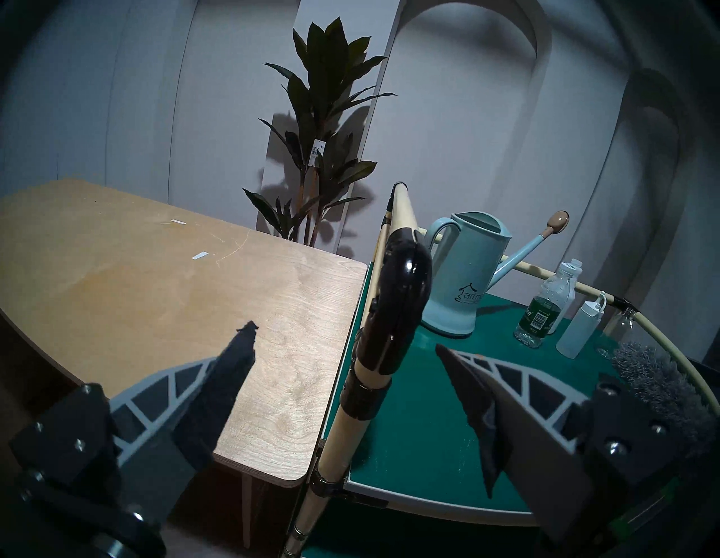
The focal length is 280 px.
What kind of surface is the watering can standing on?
It is standing on a flat green surface.
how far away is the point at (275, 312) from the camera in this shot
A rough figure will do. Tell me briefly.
0.5 m, roughly.
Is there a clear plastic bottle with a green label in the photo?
Yes, there is a clear plastic bottle with a green label.
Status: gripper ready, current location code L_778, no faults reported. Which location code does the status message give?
L_778
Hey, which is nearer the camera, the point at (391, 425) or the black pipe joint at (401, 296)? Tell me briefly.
Going with the black pipe joint at (401, 296).
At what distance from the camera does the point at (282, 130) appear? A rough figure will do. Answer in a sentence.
It's about 1.4 m away.
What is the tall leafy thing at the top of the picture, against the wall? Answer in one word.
Plant
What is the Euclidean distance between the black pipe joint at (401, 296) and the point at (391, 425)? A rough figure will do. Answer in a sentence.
The distance is about 0.2 m.
